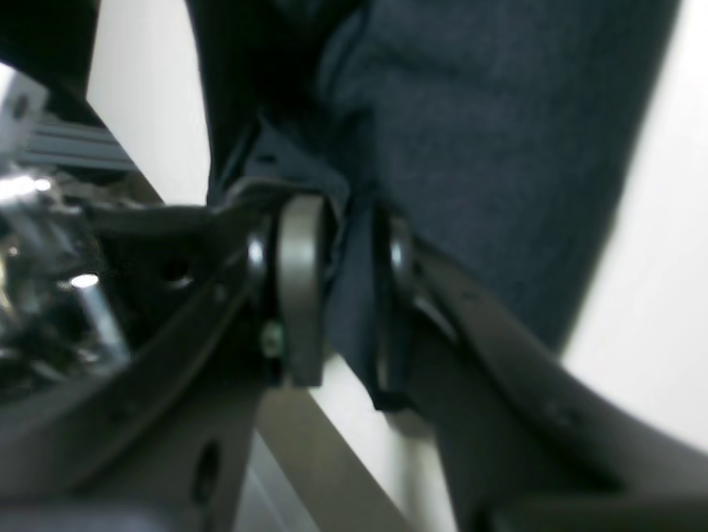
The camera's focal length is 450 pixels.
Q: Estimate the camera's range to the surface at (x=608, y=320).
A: 17.4 cm
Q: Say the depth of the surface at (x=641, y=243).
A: 16.6 cm
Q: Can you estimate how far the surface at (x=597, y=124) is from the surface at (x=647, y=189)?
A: 3.0 cm
